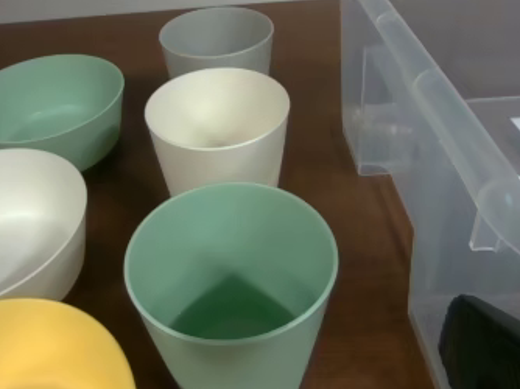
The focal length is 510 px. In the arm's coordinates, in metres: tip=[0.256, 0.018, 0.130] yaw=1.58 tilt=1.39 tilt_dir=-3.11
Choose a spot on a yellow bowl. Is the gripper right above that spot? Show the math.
Yellow bowl: pixel (47, 377)
Where the gripper would land: below the image
Error right in the image: about -0.085 m
Error up in the image: about 0.066 m
Image right, in the arm's axes = (cos(yaw), sin(yaw)) = (cos(1.58), sin(1.58)) = (-0.009, 1.000)
Image up, in the arm's axes = (-sin(yaw), cos(yaw)) = (-1.000, -0.009)
Move = error right * image right + error up * image up = -0.085 * (-0.009, 1.000) + 0.066 * (-1.000, -0.009) = (-0.065, -0.086) m
Target = tip + move = (0.256, 0.018) + (-0.065, -0.086) = (0.191, -0.068) m
Length of the move = sqrt((-0.065)^2 + (-0.086)^2) = 0.108 m
Lined up (within 0.02 m)? 0.108 >= 0.02, so no
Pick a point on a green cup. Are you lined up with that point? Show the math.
Green cup: pixel (231, 252)
Where the gripper would land: below the image
Error right in the image: about 0.003 m
Error up in the image: about 0.101 m
Image right, in the arm's axes = (cos(yaw), sin(yaw)) = (cos(1.58), sin(1.58)) = (-0.009, 1.000)
Image up, in the arm's axes = (-sin(yaw), cos(yaw)) = (-1.000, -0.009)
Move = error right * image right + error up * image up = 0.003 * (-0.009, 1.000) + 0.101 * (-1.000, -0.009) = (-0.101, 0.002) m
Target = tip + move = (0.256, 0.018) + (-0.101, 0.002) = (0.155, 0.020) m
Length of the move = sqrt((-0.101)^2 + 0.002^2) = 0.101 m
Lined up (within 0.02 m)? 0.101 >= 0.02, so no
